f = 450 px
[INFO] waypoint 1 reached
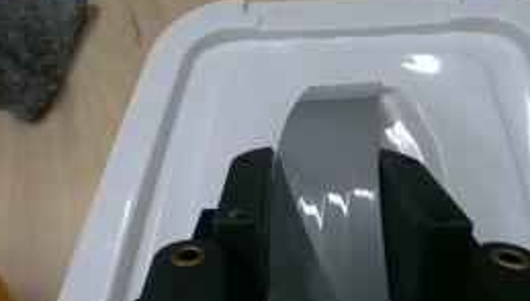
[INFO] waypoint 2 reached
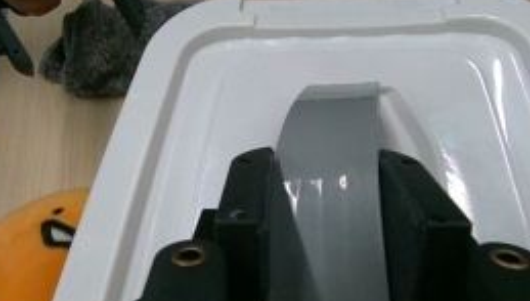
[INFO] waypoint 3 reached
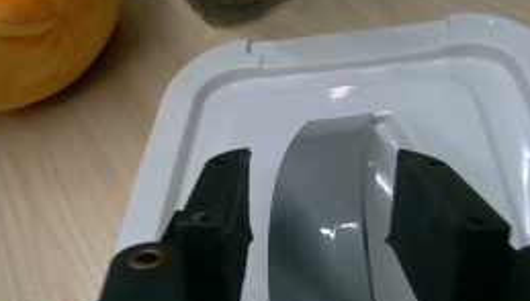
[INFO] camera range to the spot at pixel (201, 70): 218 millimetres
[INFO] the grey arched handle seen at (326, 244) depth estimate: 114 millimetres
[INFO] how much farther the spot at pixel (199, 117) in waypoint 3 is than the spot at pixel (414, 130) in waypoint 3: 30 millimetres
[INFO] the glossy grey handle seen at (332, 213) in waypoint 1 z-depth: 88 millimetres
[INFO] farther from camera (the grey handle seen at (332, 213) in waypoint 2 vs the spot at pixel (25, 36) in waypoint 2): The spot at pixel (25, 36) in waypoint 2
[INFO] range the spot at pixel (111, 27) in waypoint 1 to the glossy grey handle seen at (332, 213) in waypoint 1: 378 millimetres
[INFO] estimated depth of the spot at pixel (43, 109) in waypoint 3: 237 millimetres
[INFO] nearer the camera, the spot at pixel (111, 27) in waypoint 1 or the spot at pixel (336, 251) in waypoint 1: The spot at pixel (336, 251) in waypoint 1
